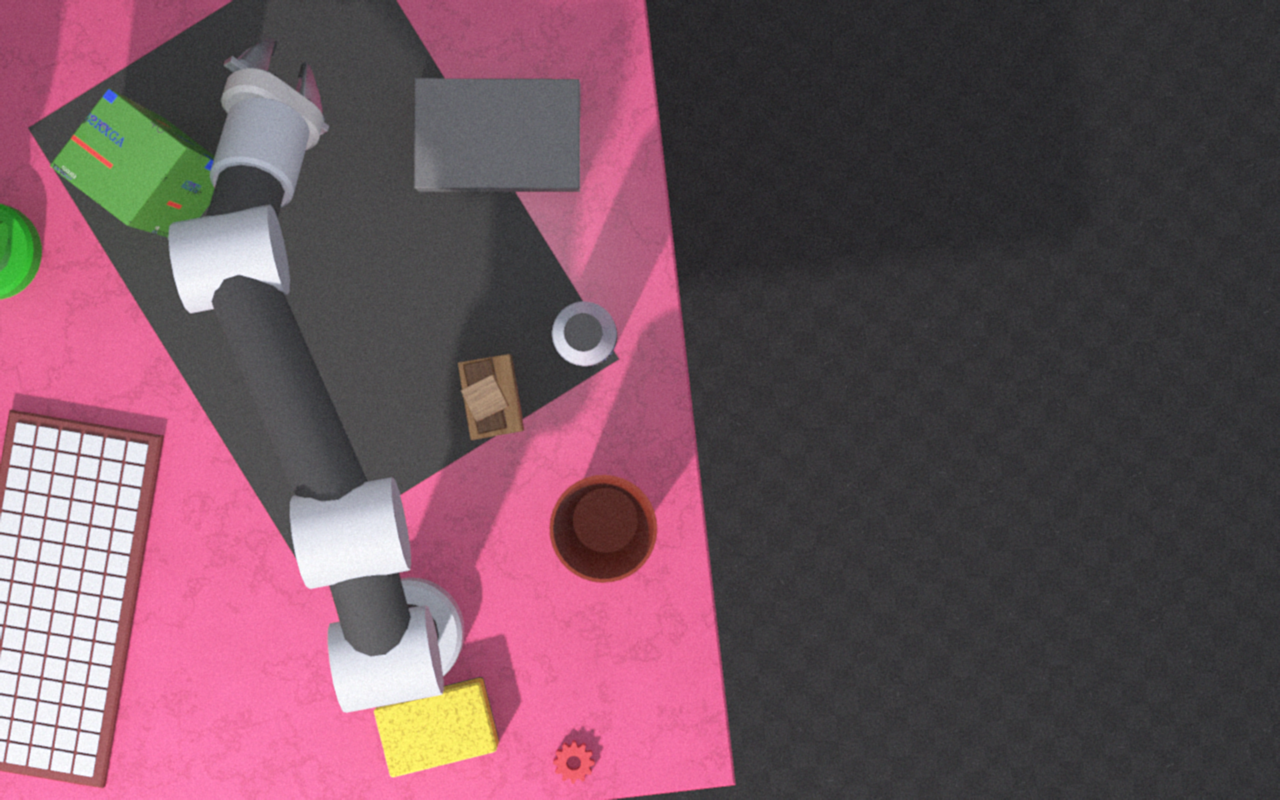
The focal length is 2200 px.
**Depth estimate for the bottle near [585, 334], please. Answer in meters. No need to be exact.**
1.7

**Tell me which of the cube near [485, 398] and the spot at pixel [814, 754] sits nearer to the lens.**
cube near [485, 398]

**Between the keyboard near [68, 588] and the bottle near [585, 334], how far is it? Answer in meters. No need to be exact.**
0.5

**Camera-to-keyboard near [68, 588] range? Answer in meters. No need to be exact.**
1.8

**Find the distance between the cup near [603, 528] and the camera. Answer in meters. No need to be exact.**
1.9

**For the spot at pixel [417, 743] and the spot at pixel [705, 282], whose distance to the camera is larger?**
spot at pixel [705, 282]

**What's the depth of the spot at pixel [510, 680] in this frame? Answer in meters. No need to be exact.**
1.9

